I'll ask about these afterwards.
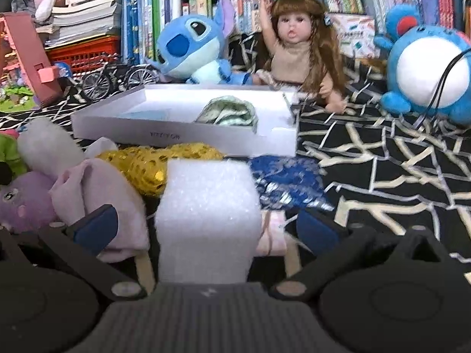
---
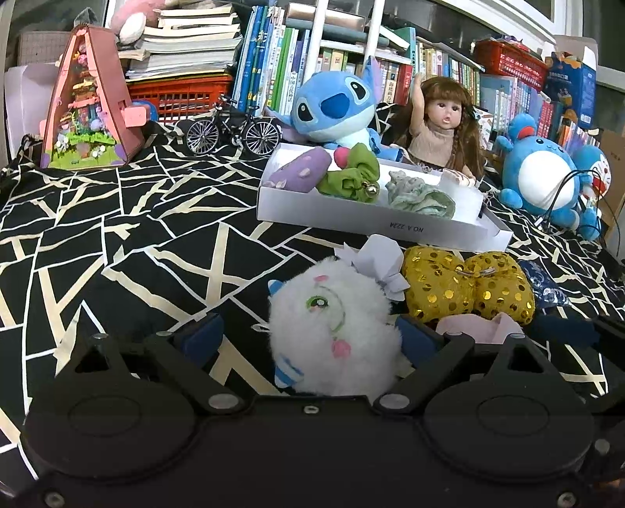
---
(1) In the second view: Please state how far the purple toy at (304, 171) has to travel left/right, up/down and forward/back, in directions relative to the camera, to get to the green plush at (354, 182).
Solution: 1.9 inches to the right, then 0.3 inches down, then 0.5 inches forward
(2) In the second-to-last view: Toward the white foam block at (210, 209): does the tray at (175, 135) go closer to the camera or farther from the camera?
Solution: closer
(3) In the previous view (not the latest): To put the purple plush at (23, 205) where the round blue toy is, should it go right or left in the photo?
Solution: right
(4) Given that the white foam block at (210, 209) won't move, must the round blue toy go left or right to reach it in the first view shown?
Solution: left
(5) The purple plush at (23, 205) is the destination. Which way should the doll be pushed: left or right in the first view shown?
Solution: left
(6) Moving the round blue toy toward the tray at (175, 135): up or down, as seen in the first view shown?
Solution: down
